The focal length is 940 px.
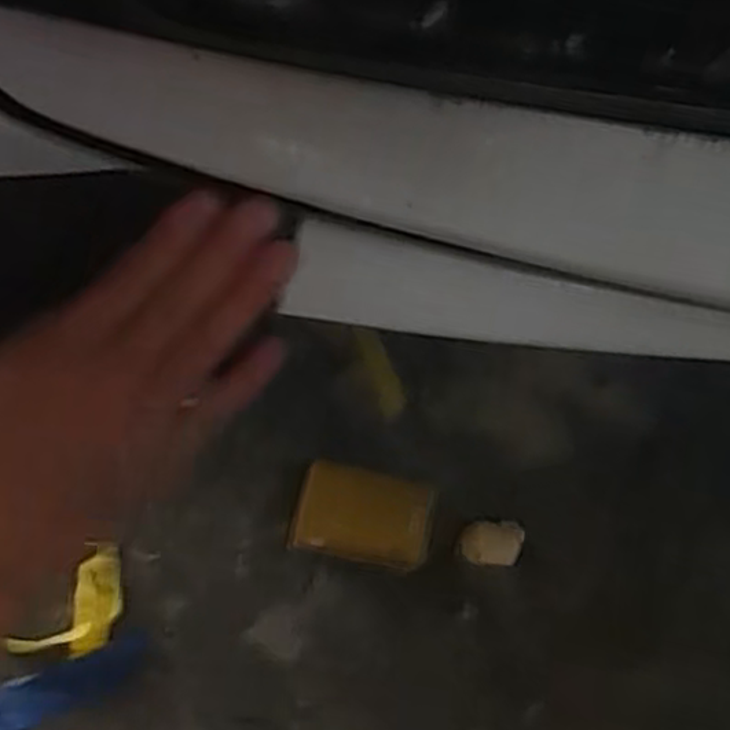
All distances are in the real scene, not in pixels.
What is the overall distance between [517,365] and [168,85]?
358mm

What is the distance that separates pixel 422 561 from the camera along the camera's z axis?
53.1 cm

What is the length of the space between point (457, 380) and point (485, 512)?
101mm

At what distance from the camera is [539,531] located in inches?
21.60

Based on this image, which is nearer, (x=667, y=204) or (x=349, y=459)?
(x=667, y=204)

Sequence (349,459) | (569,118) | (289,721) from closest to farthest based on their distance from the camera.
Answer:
(569,118) → (289,721) → (349,459)

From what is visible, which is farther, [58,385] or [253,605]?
[253,605]

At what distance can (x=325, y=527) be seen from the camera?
20.96 inches

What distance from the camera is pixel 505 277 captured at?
1.194 feet

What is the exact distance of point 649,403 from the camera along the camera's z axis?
1.997 ft

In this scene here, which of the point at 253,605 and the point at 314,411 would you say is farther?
the point at 314,411

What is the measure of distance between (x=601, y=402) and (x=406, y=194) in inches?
12.73

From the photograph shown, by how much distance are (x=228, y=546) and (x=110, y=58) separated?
0.298 m

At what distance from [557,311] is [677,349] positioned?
49 mm

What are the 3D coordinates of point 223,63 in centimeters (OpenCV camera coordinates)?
(-4.7, -9.9, 32.2)

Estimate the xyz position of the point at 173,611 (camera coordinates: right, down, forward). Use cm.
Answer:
(-10.8, 13.9, 52.3)

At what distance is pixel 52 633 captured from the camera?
0.508m

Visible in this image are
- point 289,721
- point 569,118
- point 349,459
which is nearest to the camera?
point 569,118

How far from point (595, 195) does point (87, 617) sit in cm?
36.0

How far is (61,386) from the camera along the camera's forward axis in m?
0.349

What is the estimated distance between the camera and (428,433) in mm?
587

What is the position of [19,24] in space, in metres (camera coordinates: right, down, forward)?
(-0.117, -0.115, 0.328)

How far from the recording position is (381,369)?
2.014 feet
